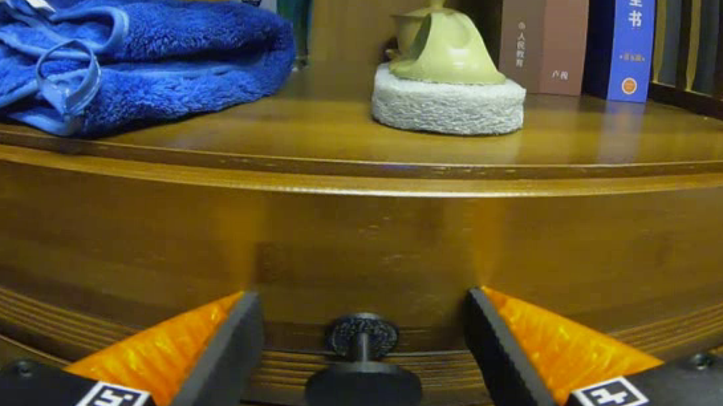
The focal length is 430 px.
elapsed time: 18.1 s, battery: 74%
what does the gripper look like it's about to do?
it looks like it's lining up to grab the round dark knob on the front of the wooden furniture.

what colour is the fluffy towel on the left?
the towel is blue.

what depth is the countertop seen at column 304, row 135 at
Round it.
Roughly 0.17m from the viewpoint.

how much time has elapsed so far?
18.1 s have elapsed.

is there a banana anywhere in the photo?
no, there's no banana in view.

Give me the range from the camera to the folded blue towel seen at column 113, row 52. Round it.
Estimated at 0.15m.

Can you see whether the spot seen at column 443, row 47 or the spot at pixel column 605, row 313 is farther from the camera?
Looks like the spot seen at column 443, row 47.

